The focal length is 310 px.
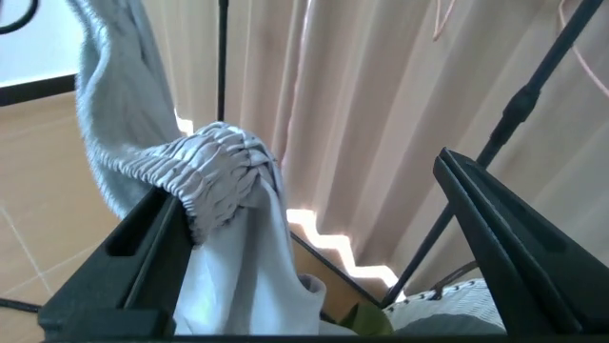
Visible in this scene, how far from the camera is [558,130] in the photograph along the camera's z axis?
0.593m

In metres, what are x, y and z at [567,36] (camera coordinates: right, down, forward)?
(0.369, -0.191, 0.430)

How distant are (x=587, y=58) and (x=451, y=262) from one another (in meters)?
0.592

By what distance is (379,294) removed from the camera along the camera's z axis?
1.022 m

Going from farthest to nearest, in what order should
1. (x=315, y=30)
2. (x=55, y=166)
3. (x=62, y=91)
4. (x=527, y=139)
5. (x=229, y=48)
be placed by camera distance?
(x=62, y=91) → (x=55, y=166) → (x=229, y=48) → (x=315, y=30) → (x=527, y=139)

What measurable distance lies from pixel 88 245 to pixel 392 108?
1085 millimetres

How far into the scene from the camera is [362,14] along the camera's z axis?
72.0cm

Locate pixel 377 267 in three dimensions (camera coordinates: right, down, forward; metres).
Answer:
(0.261, 0.330, 1.097)

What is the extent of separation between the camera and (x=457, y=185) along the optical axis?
0.592 feet

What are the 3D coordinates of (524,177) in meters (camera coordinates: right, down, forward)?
(0.479, 0.009, 0.668)

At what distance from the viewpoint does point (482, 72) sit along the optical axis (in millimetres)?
631

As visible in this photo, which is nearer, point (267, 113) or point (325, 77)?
point (325, 77)

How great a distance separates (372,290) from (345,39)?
0.776 metres

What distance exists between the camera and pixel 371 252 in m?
1.101

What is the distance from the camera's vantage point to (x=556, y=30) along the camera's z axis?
53.0cm

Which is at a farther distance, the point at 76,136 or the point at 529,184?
the point at 76,136

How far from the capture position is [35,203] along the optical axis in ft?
3.784

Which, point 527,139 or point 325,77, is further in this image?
point 325,77

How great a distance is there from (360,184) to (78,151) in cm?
126.1

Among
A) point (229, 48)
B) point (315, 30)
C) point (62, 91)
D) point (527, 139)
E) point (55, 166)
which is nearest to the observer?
point (527, 139)

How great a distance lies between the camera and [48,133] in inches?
56.78

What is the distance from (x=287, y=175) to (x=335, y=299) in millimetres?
461

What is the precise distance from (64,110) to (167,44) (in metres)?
0.811
